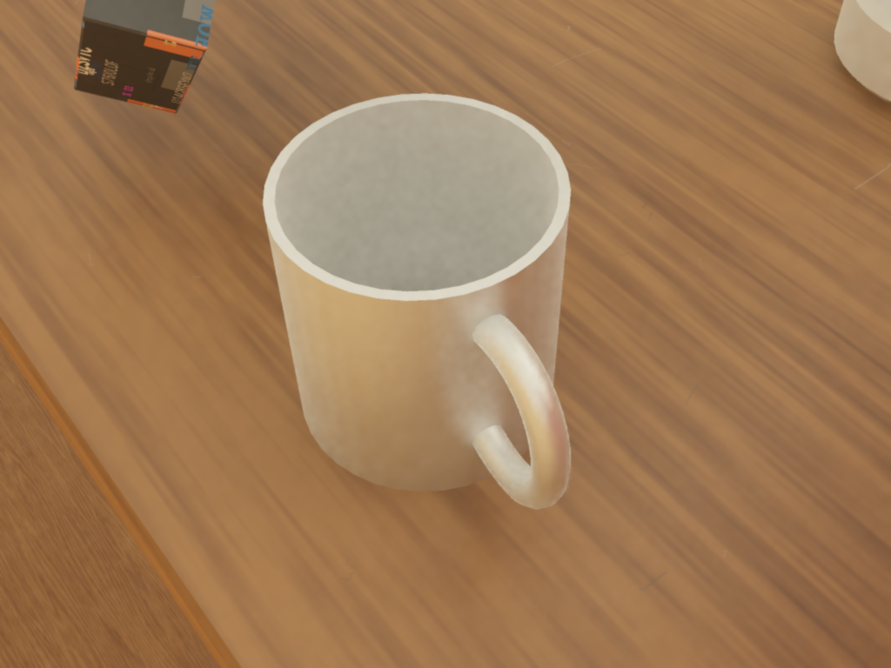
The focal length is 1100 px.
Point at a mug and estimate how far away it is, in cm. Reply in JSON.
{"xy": [426, 350], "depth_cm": 27.9}
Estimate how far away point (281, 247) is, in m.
0.277
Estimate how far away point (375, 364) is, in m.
0.285
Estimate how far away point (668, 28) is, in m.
0.481
